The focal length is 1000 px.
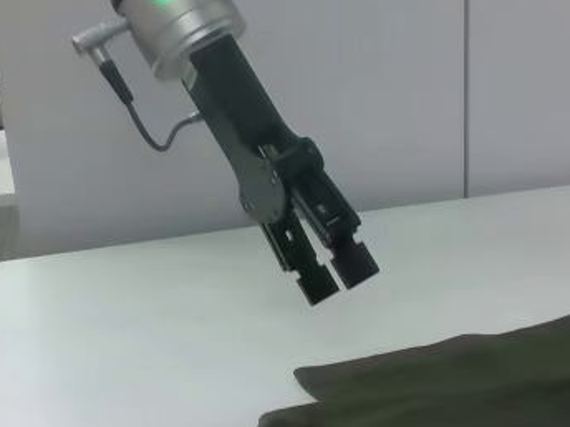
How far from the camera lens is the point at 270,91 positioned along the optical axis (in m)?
0.859

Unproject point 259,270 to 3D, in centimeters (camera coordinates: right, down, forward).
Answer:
(-1.9, 4.4, 76.4)

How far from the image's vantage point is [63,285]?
2.506ft

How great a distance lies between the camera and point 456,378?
57.3 centimetres

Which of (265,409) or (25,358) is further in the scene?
(25,358)

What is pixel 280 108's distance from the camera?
2.840 feet

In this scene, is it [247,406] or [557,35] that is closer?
[247,406]

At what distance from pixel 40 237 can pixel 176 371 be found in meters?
0.301

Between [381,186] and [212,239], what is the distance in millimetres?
165

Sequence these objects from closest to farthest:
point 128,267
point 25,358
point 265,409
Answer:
point 265,409, point 25,358, point 128,267

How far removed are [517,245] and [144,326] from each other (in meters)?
0.292

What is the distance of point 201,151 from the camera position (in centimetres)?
86.1

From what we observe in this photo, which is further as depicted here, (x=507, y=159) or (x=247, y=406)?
(x=507, y=159)

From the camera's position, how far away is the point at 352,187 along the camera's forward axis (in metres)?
0.900

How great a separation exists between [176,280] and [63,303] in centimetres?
8.7

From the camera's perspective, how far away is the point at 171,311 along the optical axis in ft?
2.297

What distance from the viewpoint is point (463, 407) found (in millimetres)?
531

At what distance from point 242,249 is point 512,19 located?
30.7 centimetres

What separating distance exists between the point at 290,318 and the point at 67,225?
0.907 feet

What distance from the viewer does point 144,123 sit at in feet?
2.769

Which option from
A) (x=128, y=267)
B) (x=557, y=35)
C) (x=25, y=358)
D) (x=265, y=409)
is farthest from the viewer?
(x=557, y=35)

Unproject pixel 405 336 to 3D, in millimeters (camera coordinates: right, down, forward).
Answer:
(75, 78, 635)

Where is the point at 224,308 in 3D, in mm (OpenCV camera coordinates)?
(-42, 67, 700)
